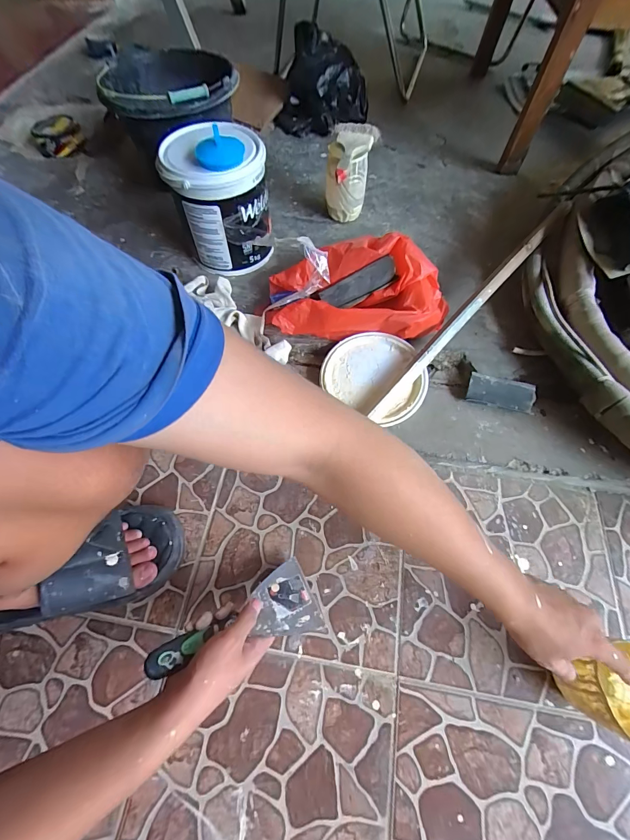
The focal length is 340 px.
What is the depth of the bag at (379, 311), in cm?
61.1
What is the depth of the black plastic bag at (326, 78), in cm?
88.4
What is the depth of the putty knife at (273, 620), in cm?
41.5
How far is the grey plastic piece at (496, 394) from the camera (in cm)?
57.0
